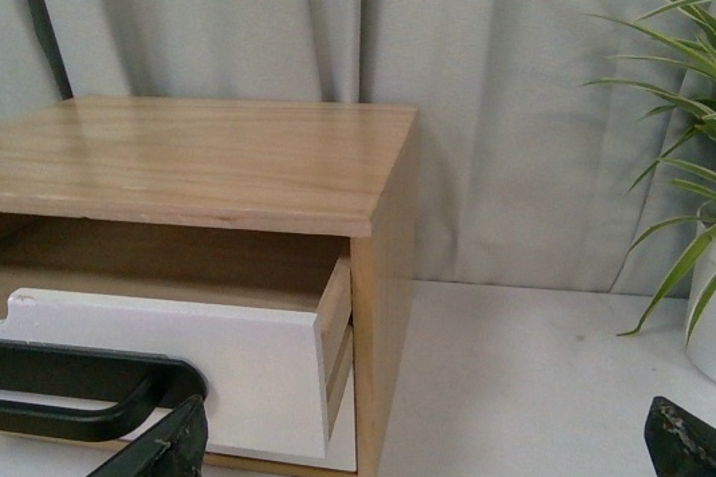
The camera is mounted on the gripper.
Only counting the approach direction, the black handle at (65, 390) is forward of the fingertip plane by 4.5 inches.
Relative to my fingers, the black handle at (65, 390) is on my left.
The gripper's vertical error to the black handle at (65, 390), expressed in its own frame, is 3.8 inches down.
